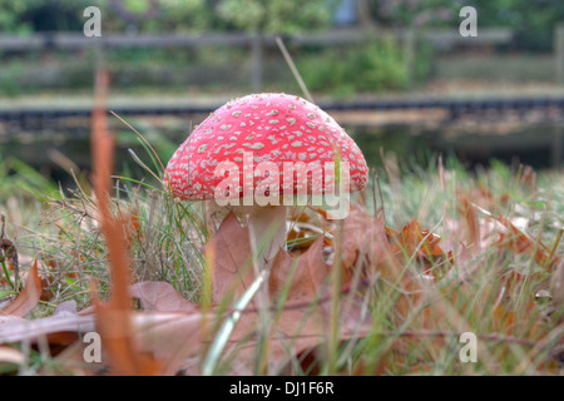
**The red mushroom cap is how far from the camera?**
53.6 centimetres.

**Determine the distance from the red mushroom cap at (x=265, y=143) to the dry brown leaf at (x=296, y=312).**
Around 11.3 centimetres.

**How far is the dry brown leaf at (x=296, y=312) from me, looking through this camera?**
Approximately 47.2 centimetres.

**Which of the surface at (x=484, y=332) and the surface at (x=265, y=114) is at the greater distance from the camera?**
The surface at (x=265, y=114) is the farther one.

**Of the surface at (x=181, y=342) and the surface at (x=134, y=247), which has the smaller depth?**
The surface at (x=181, y=342), by the look of it.

**What's the spatial distance between the surface at (x=181, y=342) and the surface at (x=484, y=332)?**
My estimate is 15.3 centimetres.

